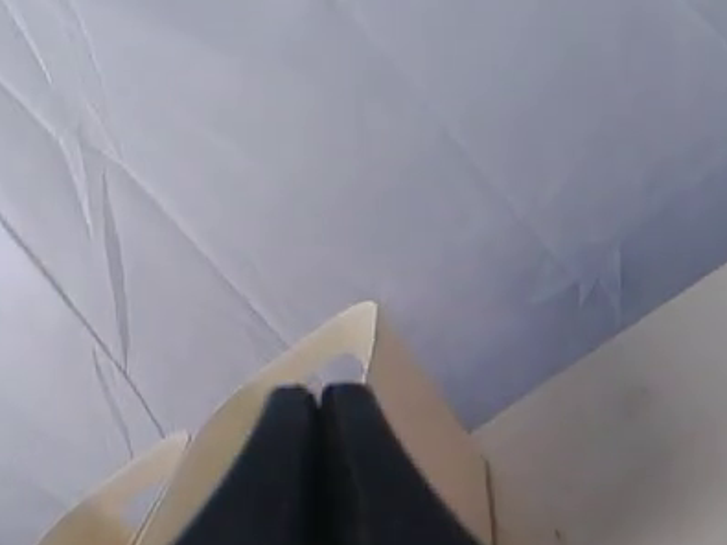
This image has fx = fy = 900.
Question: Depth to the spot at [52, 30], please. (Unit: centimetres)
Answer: 76.7

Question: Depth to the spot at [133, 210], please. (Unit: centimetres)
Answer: 83.4

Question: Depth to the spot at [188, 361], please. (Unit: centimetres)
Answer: 89.4

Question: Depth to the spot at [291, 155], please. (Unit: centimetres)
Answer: 80.2

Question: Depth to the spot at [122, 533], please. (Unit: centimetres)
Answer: 78.3

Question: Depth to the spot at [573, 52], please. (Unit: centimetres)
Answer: 75.2

